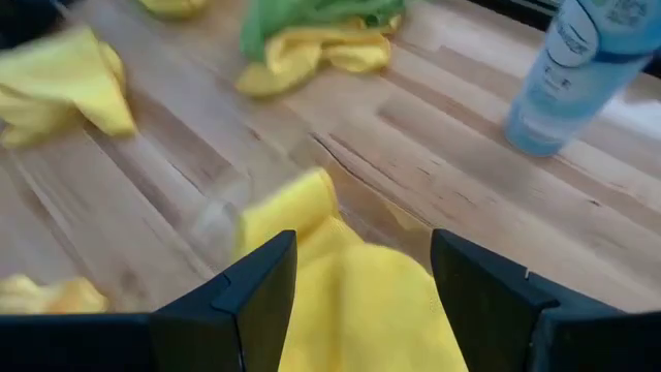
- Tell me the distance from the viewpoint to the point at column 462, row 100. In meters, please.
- It's roughly 0.340 m from the lens.
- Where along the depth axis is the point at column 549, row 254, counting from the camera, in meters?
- I'd say 0.274 m.
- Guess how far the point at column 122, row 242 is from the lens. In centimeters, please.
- Somewhere near 34.8 cm.
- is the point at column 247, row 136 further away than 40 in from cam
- no
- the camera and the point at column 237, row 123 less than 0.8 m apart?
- yes
